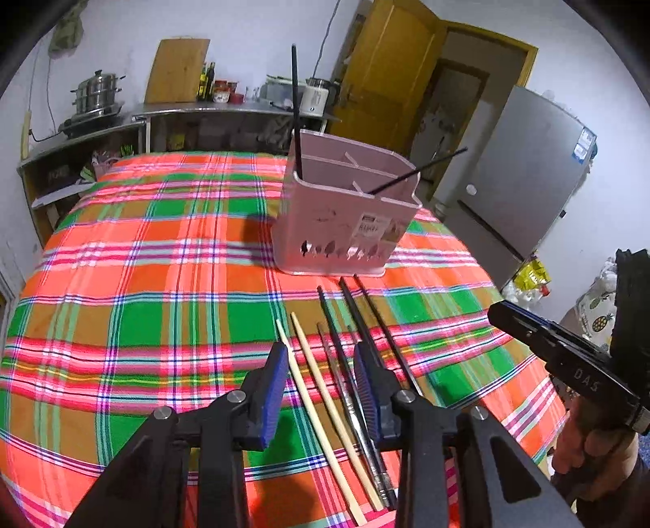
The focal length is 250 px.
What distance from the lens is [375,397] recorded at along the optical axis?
78 millimetres

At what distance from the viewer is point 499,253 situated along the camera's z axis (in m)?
1.01

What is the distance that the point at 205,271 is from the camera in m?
0.24

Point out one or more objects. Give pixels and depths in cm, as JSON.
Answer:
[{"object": "plaid tablecloth", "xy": [142, 284], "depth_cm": 20.7}, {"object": "pink utensil holder", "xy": [345, 219], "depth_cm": 25.0}]

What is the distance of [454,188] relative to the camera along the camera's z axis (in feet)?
8.65

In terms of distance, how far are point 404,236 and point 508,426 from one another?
34.7cm

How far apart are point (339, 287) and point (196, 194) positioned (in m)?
0.26

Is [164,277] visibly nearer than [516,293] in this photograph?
Yes

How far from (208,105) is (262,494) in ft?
4.85

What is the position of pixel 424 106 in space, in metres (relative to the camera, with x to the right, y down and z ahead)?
(1.441, -2.511, 2.651)

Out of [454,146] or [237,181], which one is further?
[454,146]

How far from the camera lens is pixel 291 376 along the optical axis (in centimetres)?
20.3

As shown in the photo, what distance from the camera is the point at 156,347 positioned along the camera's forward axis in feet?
0.58

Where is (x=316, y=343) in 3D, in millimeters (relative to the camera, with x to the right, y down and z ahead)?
(-5, 56, 231)

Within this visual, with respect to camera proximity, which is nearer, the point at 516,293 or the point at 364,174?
the point at 364,174

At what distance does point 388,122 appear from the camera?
1637mm

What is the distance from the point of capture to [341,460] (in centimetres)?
16.0

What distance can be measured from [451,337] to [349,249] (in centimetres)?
17.4
